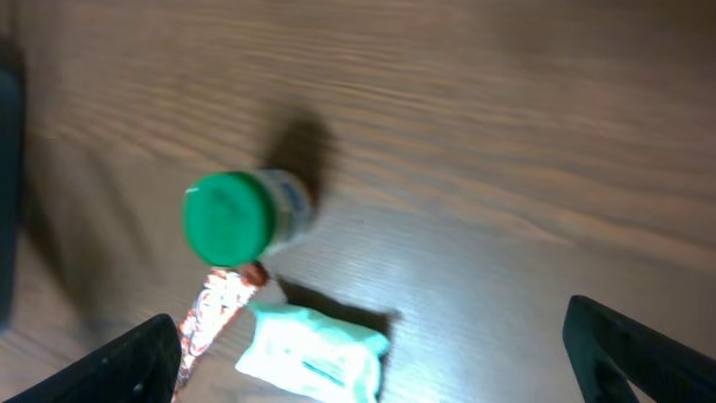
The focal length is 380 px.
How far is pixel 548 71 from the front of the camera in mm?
264

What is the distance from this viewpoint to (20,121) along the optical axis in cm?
42.0

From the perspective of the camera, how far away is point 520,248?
0.281 m

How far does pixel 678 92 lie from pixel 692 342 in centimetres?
16.5

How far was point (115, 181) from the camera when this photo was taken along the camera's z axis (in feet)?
1.300

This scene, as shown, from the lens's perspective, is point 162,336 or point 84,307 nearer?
point 162,336

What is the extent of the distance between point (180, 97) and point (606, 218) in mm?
371

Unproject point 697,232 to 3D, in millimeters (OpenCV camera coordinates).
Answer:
(222, 20, 246)

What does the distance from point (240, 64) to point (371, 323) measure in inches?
9.92

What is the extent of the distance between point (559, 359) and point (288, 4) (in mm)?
326

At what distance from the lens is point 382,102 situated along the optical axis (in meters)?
0.302

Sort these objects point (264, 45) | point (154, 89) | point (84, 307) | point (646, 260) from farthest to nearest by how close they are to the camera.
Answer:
point (84, 307) > point (154, 89) > point (264, 45) > point (646, 260)

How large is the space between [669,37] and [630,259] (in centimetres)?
14.7

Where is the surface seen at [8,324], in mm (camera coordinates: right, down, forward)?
(-427, 150, 469)

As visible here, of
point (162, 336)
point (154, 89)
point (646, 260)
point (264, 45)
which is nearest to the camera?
point (162, 336)

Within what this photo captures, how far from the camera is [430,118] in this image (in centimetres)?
29.1

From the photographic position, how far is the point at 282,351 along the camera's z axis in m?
0.319

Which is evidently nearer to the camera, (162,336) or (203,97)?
(162,336)

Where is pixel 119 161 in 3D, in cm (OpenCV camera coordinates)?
(-24.4, -4.1, 39.1)

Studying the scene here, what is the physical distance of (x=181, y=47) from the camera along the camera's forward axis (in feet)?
1.165

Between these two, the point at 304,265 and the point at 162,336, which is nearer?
the point at 162,336

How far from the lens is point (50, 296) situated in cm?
44.4

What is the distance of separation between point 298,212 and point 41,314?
38.4 cm
